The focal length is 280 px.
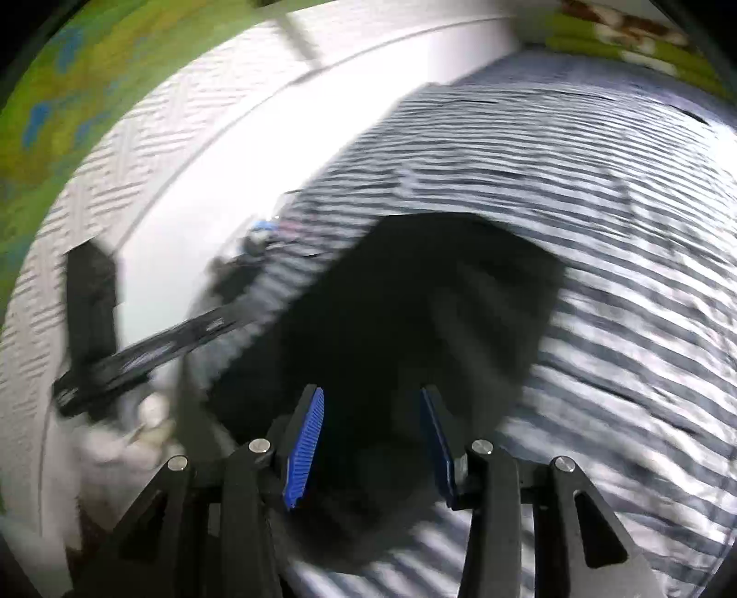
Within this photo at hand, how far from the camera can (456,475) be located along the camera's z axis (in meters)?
0.07

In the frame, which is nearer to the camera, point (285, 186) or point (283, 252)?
point (283, 252)

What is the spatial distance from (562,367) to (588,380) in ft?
0.07

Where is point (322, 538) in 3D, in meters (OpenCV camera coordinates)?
(-0.033, 0.151, 0.153)

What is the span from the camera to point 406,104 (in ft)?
1.85

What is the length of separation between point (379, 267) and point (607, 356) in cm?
21.3

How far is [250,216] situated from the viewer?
1.579 feet

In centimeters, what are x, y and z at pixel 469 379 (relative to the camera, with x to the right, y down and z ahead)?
(6.4, 3.9, 17.4)

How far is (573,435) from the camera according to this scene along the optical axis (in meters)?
0.12

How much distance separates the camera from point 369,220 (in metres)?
0.34

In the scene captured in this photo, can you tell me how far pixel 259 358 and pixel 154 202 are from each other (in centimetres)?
34.3

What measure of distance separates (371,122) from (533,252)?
22.70 inches

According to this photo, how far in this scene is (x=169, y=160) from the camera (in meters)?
0.33

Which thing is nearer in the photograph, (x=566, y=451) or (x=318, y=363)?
(x=566, y=451)

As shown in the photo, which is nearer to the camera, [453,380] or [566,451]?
[566,451]

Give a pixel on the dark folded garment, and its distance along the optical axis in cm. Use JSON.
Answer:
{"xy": [392, 313], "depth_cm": 23.7}

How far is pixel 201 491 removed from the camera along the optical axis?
6.0 cm

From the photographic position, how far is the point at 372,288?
0.868ft
